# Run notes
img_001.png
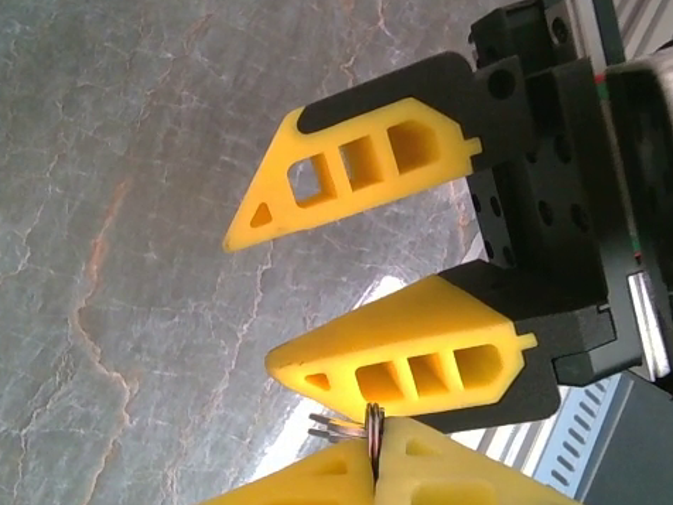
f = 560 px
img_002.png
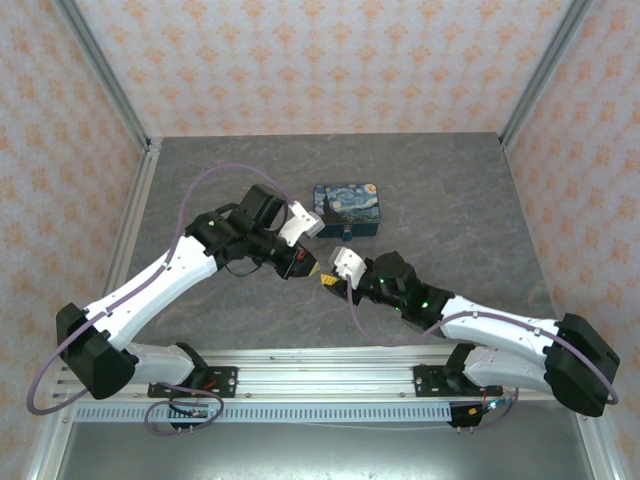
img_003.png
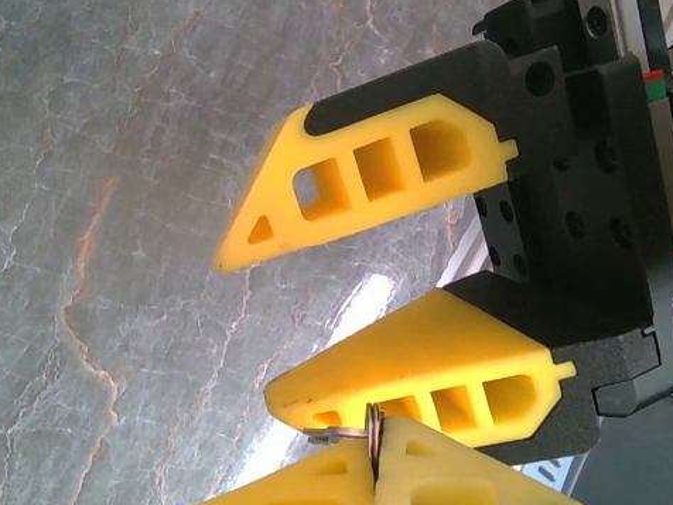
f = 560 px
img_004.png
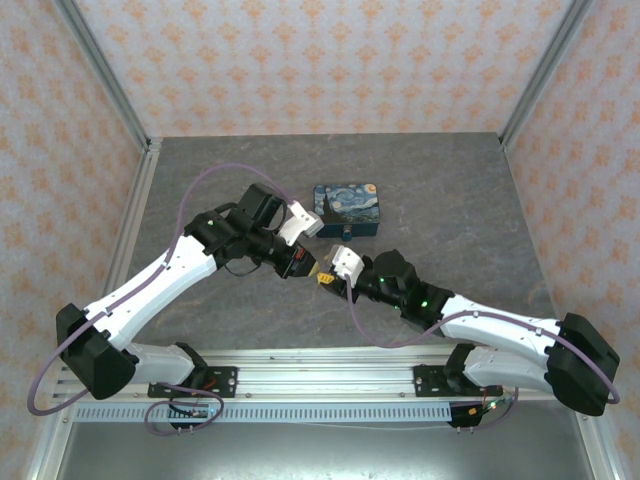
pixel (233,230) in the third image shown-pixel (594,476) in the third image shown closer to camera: Pixel (233,230) in the third image shown.
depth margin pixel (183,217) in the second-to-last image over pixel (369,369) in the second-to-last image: 7.0in.
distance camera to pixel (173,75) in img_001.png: 12.2in.
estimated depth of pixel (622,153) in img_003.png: 4.0in.
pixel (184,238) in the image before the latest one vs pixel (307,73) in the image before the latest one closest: Pixel (184,238) in the image before the latest one.
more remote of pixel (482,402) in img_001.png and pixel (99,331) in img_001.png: Pixel (99,331) in img_001.png.
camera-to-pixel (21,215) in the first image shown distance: 10.6in.
